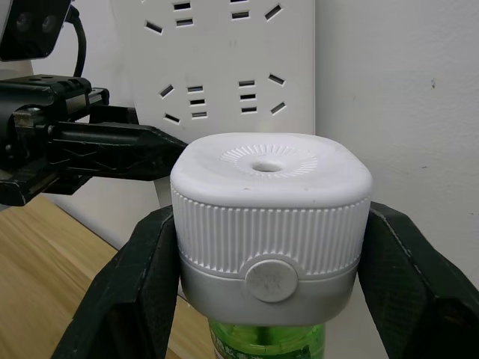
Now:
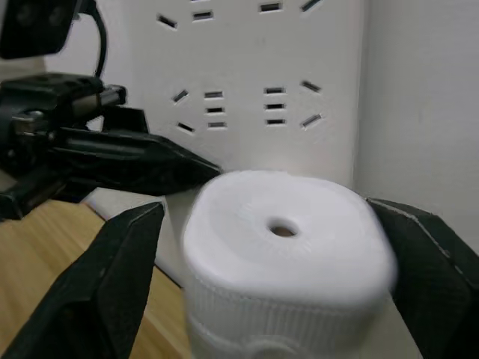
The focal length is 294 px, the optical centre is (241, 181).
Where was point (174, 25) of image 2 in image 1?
[160, 30]
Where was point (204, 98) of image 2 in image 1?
[188, 92]
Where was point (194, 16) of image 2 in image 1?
[177, 22]
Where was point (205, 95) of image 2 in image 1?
[188, 89]
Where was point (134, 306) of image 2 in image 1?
on the gripper
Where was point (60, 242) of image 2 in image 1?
[30, 243]
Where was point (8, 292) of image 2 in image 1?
out of view
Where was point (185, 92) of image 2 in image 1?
[171, 87]
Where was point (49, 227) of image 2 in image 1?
[17, 229]
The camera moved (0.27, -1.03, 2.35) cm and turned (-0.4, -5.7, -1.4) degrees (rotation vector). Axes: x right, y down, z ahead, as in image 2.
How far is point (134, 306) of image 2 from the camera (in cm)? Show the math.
Same point in image 1: it moves with the camera, so can't triangulate
Depth by eye: about 7.2 cm
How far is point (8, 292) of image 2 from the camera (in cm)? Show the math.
Same point in image 1: out of view, so can't triangulate
Depth by eye: about 38.1 cm
